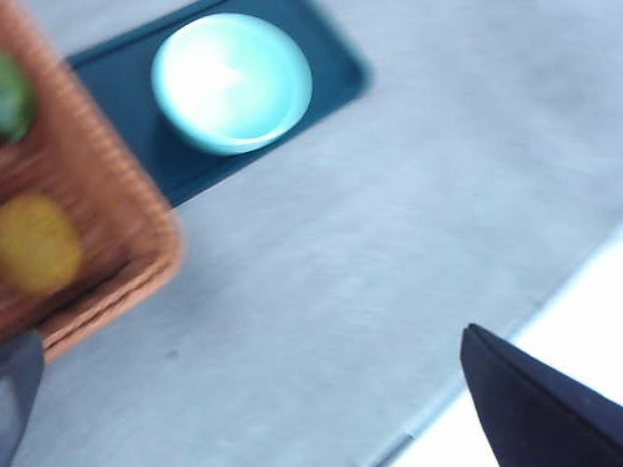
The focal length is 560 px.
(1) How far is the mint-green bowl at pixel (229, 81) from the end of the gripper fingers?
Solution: 41.1 cm
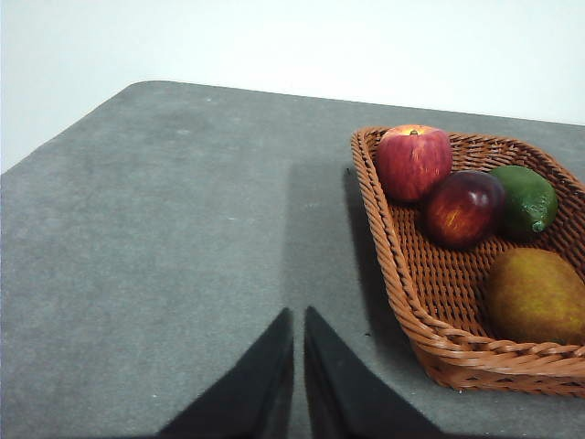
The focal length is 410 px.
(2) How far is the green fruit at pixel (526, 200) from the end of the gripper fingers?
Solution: 28.5 cm
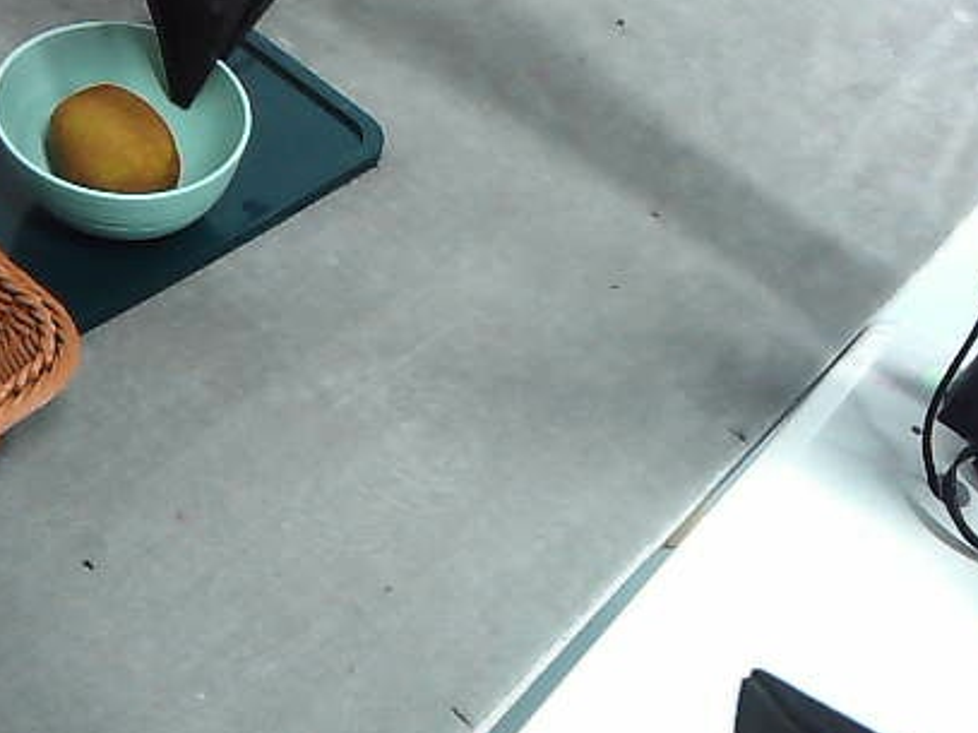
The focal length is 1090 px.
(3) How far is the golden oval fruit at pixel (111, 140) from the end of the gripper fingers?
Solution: 44.0 cm
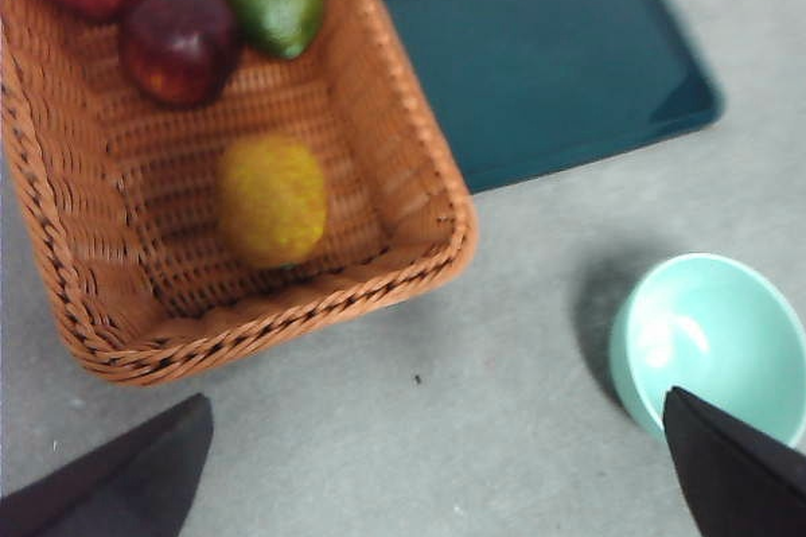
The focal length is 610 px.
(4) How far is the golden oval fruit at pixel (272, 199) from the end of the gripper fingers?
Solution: 20.5 cm
